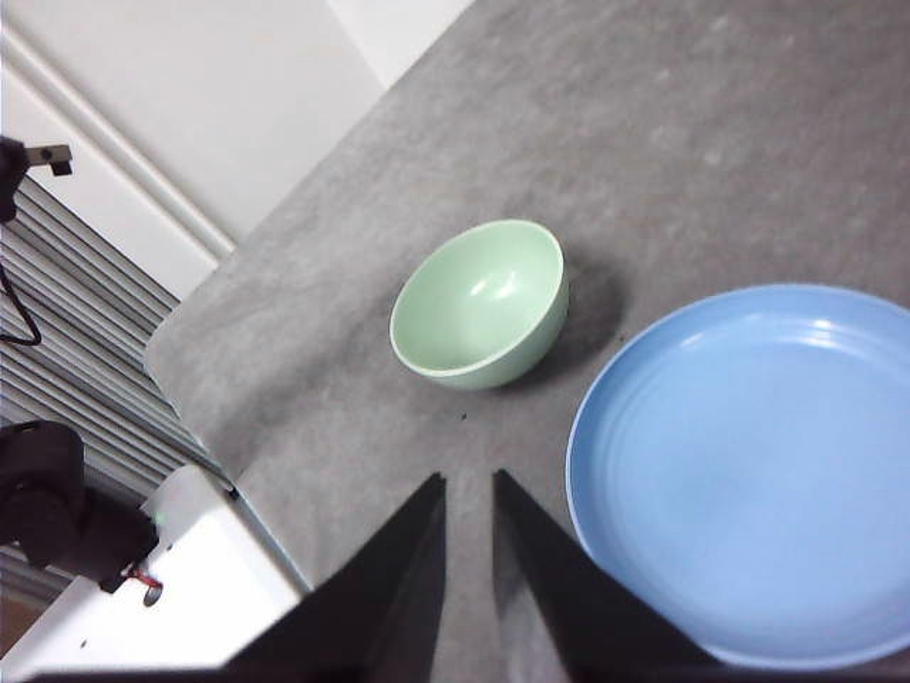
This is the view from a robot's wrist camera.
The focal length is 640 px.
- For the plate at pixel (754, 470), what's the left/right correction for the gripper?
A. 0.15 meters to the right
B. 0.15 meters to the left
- A.
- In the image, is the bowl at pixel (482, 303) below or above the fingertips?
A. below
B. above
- B.
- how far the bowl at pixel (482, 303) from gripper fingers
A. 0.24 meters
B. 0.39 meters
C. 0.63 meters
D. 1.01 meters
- B.
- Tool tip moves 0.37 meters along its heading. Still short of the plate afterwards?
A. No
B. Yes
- A.
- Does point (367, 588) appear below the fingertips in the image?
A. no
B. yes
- B.
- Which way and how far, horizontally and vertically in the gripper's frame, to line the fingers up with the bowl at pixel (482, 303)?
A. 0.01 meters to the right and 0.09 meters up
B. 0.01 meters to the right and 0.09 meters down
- B.
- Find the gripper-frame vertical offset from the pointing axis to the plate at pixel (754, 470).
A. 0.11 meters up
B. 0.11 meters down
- B.
